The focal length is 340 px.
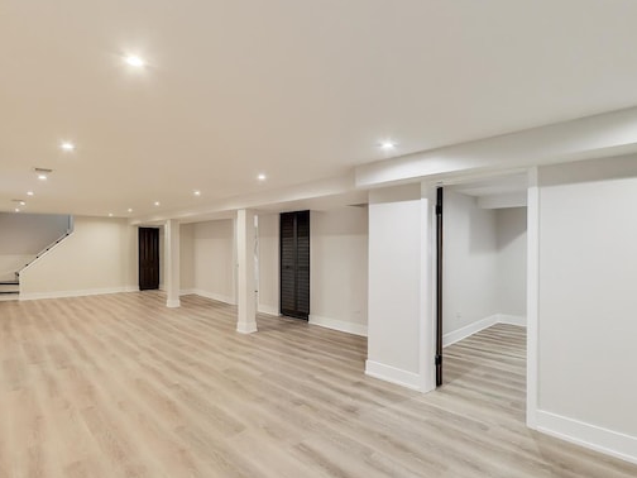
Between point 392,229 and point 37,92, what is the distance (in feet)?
10.8

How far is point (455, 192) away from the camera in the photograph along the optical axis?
5487mm

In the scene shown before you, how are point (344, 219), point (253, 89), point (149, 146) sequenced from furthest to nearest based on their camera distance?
point (344, 219) → point (149, 146) → point (253, 89)

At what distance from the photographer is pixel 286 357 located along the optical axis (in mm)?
4681

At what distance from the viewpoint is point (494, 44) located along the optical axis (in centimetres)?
163

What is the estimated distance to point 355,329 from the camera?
6004 mm

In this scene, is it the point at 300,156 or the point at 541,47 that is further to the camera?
the point at 300,156

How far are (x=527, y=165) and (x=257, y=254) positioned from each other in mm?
6048

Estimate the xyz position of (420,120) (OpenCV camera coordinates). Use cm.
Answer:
(74, -87, 259)

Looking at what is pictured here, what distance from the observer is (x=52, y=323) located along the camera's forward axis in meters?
6.50

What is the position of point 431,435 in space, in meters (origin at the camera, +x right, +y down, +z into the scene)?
(0.91, 1.60, 2.81)

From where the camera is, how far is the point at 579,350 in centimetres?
282

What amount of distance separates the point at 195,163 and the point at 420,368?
3.33 meters

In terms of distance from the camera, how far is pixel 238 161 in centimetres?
371

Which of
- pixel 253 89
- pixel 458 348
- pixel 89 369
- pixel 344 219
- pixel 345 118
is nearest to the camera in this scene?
pixel 253 89

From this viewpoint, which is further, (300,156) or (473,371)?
(473,371)

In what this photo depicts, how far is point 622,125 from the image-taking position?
7.96 feet

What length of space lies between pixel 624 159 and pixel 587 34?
1.59m

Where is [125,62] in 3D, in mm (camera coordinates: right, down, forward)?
(-978, -888, 1692)

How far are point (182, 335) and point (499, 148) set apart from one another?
5.31 meters

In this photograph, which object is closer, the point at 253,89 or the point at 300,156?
the point at 253,89

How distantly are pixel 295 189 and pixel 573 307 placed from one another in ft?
11.5

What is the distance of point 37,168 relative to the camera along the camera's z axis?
3.98 m
